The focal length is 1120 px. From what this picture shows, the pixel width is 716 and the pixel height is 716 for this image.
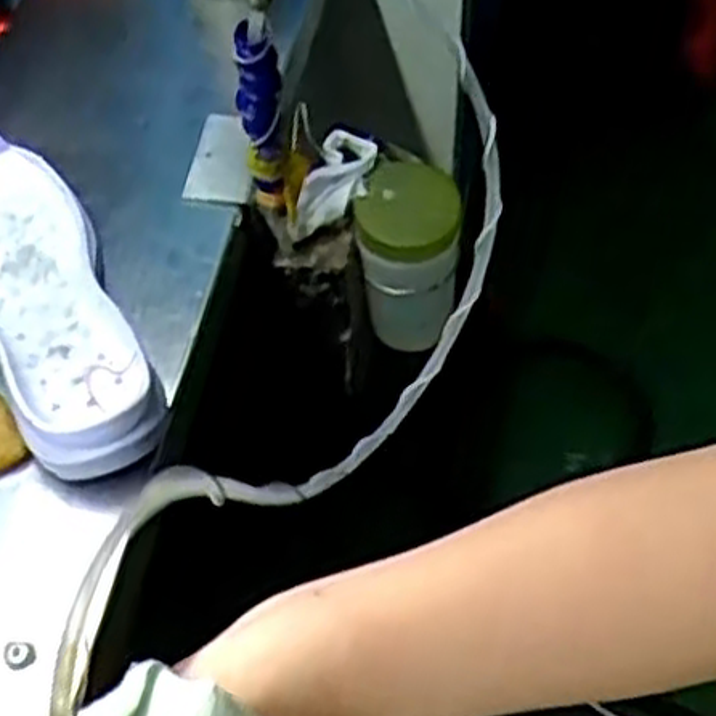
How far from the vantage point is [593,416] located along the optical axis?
1.629 meters

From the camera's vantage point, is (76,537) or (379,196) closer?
(76,537)

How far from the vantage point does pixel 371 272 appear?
2.694ft

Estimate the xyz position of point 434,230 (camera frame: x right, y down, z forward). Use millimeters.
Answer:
(54, -90, 797)

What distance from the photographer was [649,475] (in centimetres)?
38.7

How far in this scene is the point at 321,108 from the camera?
1.150 meters

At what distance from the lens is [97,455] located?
596 mm

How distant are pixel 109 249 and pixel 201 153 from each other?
10.8 cm

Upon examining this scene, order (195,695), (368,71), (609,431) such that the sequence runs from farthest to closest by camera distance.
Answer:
1. (609,431)
2. (368,71)
3. (195,695)

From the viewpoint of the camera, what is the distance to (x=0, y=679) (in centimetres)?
55.9

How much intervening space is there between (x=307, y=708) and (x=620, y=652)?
0.109m

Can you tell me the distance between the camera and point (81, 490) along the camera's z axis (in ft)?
2.048

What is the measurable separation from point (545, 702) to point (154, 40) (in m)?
0.749

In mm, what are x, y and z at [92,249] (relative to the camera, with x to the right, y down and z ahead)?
(-172, -70, 714)

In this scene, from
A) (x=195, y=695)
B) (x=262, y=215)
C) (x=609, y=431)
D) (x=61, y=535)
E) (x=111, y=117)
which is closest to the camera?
(x=195, y=695)

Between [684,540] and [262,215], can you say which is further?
[262,215]

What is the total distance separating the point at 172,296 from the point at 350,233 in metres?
0.149

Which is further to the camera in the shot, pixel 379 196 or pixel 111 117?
pixel 111 117

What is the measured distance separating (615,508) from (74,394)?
1.183 ft

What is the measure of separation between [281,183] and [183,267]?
8.6 centimetres

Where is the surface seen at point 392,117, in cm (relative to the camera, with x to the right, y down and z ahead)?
(3.7, -26.3, 123.1)

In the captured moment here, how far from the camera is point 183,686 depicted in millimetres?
318

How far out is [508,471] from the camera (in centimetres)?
167.4
